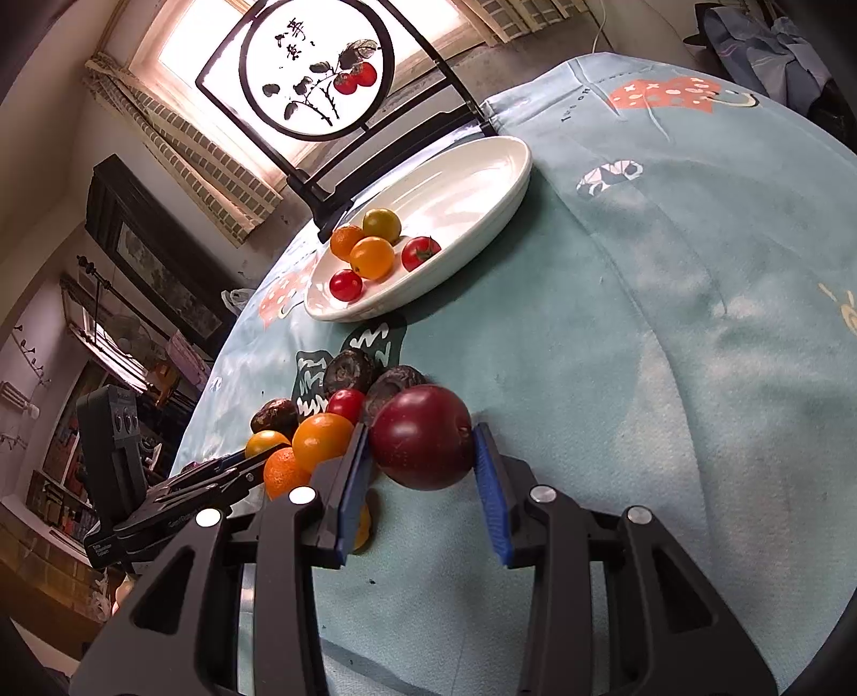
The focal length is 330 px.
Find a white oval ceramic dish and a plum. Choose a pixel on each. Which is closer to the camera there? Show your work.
White oval ceramic dish: at (482, 177), depth ≈ 29.1 cm
Plum: at (423, 437), depth ≈ 11.0 cm
Comparison: 11.0 < 29.1
Answer: plum
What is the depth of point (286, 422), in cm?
23.9
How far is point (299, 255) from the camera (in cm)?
61.9
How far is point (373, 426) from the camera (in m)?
0.122
